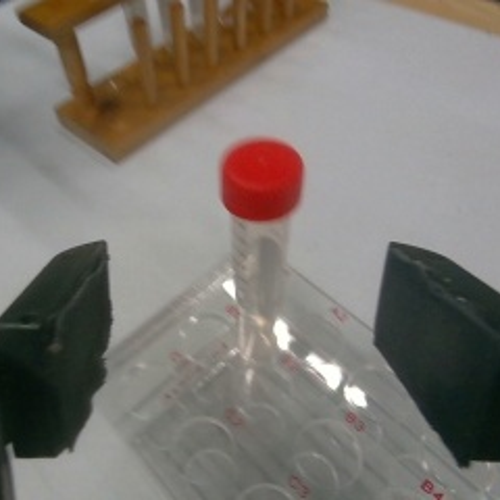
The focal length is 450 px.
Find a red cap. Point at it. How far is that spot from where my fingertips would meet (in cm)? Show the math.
Where the fingertips would meet: at (235, 275), depth ~ 11.2 cm
Red cap: at (263, 165), depth ~ 11.0 cm
Forward = object depth - fingertip depth = 11.0 - 11.2 = -0.2 cm
Right of the fingertips ~ 0.7 cm
Down from the fingertips ~ -2.7 cm
Straight-line distance = sqrt(forward**2 + right**2 + down**2) = sqrt((-0.2)**2 + 0.7**2 + (-2.7)**2) = 2.8 cm
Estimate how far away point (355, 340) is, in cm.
14.2
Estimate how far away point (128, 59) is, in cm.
38.1
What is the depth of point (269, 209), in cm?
10.9
